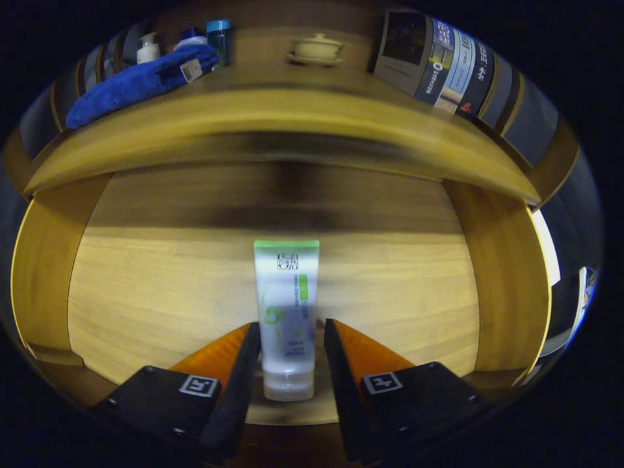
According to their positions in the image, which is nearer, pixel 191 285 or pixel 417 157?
pixel 417 157

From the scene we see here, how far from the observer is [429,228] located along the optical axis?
0.226 m

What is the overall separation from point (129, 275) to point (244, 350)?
161mm

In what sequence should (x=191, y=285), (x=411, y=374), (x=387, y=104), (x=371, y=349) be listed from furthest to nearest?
(x=191, y=285) > (x=387, y=104) > (x=371, y=349) > (x=411, y=374)

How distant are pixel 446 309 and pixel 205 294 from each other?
0.243 m

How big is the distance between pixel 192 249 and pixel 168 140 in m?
0.127

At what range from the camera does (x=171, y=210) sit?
0.644ft

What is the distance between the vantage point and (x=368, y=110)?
0.122m

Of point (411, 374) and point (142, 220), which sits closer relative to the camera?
point (411, 374)

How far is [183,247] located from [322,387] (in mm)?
195

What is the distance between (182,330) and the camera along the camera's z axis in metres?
0.142

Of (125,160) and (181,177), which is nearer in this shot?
(125,160)

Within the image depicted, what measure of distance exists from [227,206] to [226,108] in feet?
0.399

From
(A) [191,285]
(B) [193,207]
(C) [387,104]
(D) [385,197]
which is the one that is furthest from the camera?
(D) [385,197]

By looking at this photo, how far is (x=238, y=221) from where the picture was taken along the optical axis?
0.199 m

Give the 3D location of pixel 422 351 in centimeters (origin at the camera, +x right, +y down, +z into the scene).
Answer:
(11.4, 13.1, 15.9)

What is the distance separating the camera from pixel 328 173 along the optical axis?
241 millimetres

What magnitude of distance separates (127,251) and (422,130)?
0.303m

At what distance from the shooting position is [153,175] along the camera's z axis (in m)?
0.215

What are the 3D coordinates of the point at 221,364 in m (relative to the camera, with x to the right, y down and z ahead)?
(-0.043, 0.075, 0.079)

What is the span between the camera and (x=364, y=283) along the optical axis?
0.606 ft

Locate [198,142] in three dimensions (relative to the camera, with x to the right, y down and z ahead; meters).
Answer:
(-0.055, -0.054, 0.087)

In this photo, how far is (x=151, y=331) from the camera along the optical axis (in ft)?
0.437
